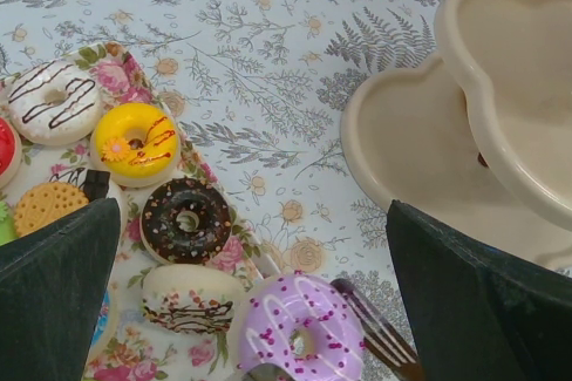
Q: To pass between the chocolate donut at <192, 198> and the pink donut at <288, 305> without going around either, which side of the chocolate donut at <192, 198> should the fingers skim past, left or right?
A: Right
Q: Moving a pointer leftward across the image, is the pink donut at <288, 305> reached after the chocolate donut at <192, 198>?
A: No
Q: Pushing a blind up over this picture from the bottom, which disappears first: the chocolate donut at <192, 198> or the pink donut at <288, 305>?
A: The pink donut
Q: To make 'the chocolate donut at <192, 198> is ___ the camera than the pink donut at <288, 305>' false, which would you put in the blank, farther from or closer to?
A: Closer to
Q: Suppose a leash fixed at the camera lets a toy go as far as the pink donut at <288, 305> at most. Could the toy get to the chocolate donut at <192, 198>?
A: No
